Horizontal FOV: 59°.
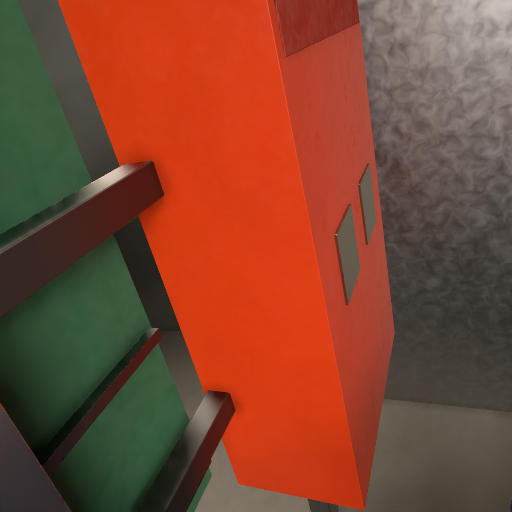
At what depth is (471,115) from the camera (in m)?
1.784

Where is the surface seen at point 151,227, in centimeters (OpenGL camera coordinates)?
(-23.8, 6.5, -102.6)

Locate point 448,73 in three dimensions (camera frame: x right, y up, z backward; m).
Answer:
(0.745, 0.706, -1.740)

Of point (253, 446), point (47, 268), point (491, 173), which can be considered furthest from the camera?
point (491, 173)

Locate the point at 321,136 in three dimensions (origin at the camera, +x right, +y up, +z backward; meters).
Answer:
(0.140, 0.256, -0.964)

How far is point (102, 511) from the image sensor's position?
0.956 metres

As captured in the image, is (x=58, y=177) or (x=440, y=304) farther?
(x=440, y=304)

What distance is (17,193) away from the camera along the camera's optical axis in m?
0.791

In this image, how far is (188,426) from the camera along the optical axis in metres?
1.147

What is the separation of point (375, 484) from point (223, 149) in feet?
6.655

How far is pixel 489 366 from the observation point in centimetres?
232.6

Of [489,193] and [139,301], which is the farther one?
[489,193]

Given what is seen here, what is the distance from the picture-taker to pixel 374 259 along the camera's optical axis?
1.510 meters

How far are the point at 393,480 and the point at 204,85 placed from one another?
7.071ft

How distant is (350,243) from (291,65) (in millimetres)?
505

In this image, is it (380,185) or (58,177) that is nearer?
(58,177)

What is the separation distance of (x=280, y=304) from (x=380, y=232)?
0.772 metres

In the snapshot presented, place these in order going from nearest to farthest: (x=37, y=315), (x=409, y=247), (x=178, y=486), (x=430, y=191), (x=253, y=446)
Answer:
(x=37, y=315)
(x=178, y=486)
(x=253, y=446)
(x=430, y=191)
(x=409, y=247)

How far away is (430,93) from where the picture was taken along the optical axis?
5.893ft

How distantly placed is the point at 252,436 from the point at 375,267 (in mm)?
676

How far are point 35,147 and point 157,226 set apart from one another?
29.6cm

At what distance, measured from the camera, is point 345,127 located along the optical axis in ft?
3.839

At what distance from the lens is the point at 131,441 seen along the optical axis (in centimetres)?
104.4
